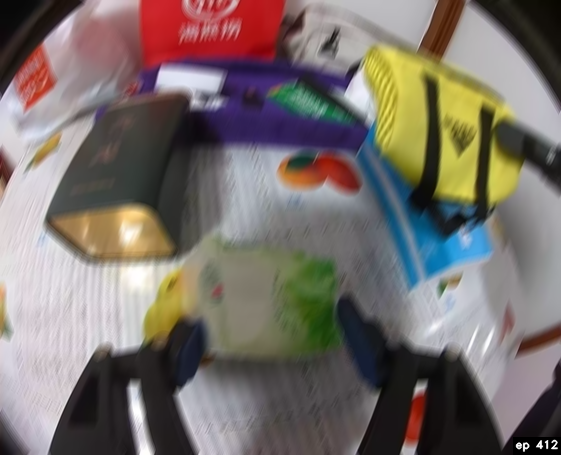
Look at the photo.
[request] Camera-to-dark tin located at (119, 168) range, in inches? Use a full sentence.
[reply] The estimated depth of the dark tin located at (119, 168) from the camera is 3.2 inches.
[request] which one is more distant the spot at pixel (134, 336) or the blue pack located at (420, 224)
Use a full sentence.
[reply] For the spot at pixel (134, 336) versus the blue pack located at (420, 224), the deeper object is the blue pack located at (420, 224).
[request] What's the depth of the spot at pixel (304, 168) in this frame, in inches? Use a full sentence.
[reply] The photo places the spot at pixel (304, 168) at a depth of 7.5 inches.
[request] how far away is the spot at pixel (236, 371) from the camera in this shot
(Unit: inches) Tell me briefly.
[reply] The spot at pixel (236, 371) sits 4.1 inches from the camera.
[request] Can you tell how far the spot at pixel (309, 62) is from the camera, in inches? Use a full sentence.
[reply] The depth at the spot at pixel (309, 62) is 11.1 inches.
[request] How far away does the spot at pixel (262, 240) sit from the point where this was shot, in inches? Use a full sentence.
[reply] The spot at pixel (262, 240) is at a depth of 5.9 inches.
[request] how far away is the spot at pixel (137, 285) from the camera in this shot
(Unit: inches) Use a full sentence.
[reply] Measured from the camera, the spot at pixel (137, 285) is 4.6 inches away.
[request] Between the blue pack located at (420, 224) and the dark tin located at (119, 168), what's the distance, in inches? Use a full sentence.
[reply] As the crow flies, the blue pack located at (420, 224) to the dark tin located at (119, 168) is 7.7 inches.
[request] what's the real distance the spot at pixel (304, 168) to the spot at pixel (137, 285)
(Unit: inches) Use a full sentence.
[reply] In the real scene, the spot at pixel (304, 168) and the spot at pixel (137, 285) are separated by 6.6 inches, point to point.
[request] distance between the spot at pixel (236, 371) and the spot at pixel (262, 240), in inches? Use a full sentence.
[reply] The distance separating the spot at pixel (236, 371) and the spot at pixel (262, 240) is roughly 3.4 inches.
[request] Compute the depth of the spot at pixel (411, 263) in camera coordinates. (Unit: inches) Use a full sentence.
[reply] The camera is separated from the spot at pixel (411, 263) by 5.9 inches.
